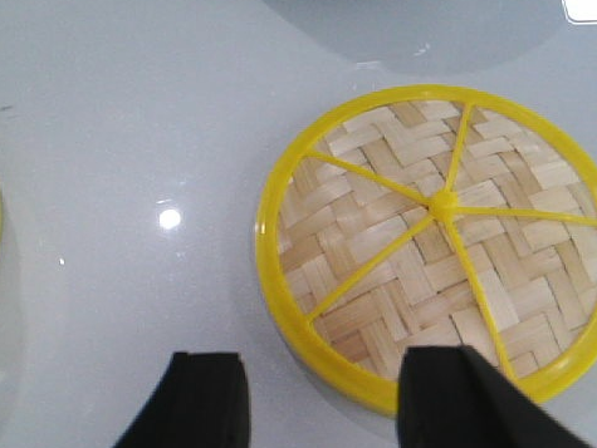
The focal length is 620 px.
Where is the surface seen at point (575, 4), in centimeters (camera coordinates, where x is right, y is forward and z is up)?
(21.5, 48.1, 17.1)

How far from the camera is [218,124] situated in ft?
1.452

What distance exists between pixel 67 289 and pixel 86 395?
2.73 inches

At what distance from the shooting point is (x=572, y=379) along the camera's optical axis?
1.072 feet

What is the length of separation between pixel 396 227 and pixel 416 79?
0.497ft

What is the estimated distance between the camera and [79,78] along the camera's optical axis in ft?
1.540

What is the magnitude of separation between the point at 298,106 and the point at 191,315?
0.171 metres

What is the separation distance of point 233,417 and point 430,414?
0.029 meters

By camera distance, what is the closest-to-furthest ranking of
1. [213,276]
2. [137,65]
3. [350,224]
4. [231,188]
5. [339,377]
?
1. [339,377]
2. [350,224]
3. [213,276]
4. [231,188]
5. [137,65]

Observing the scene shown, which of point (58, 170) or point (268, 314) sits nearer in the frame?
point (268, 314)

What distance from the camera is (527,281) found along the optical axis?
1.116 feet

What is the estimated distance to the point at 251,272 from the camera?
1.267 ft

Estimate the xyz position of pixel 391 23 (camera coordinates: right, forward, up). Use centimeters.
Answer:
(7.2, 48.2, 15.6)

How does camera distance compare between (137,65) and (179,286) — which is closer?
(179,286)

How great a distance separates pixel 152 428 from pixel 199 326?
28.9 centimetres

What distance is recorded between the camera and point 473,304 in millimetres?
333

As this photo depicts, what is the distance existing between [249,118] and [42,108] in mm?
151

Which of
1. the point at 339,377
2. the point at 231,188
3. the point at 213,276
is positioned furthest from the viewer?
the point at 231,188

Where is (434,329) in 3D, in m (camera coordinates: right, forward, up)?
(0.073, 0.331, -0.057)

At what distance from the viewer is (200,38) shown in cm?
48.3

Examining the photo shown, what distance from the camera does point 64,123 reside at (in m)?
0.449

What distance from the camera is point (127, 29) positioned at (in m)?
0.492

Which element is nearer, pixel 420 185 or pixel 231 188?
pixel 420 185
